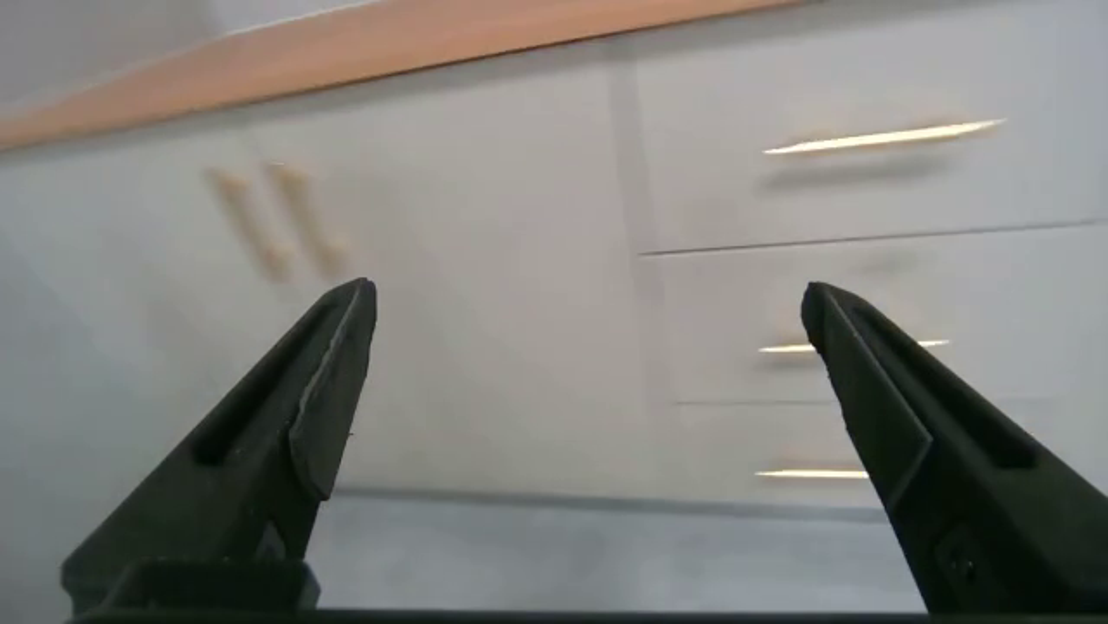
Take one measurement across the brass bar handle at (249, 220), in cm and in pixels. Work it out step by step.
Real span ≈ 15.4 cm
Edges: (217, 168), (286, 280)
Apparent span = √((286 − 217)² + (280 − 168)²) = 132 px
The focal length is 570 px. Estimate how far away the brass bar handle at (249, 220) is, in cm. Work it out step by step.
Distance from the camera = focal length × real span ÷ apparent span = 570 × 15.4 ÷ 132 = 66.5 cm
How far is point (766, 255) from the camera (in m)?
0.599
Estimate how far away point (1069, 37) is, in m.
0.444
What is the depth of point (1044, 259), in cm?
56.1
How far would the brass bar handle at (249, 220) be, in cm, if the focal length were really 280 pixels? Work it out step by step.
Distance from the camera = focal length × real span ÷ apparent span = 280 × 15.4 ÷ 132 = 32.7 cm
